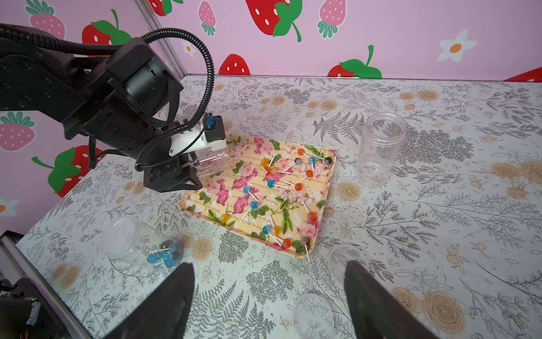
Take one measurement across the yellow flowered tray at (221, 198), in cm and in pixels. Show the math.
Actual span ≈ 21.6 cm
Opposite edges: (243, 236), (269, 139)
Apparent span = sqrt((269 - 243)^2 + (236 - 139)^2) = 100 px
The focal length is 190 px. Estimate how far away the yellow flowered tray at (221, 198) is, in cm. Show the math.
Distance from the camera = focal length * actual span / apparent span = 190 * 21.6 / 100 = 41.0 cm
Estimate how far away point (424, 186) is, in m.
0.323
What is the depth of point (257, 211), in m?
0.366
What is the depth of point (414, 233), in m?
0.288
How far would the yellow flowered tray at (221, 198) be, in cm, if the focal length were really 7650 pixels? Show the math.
Distance from the camera = focal length * actual span / apparent span = 7650 * 21.6 / 100 = 1652.4 cm
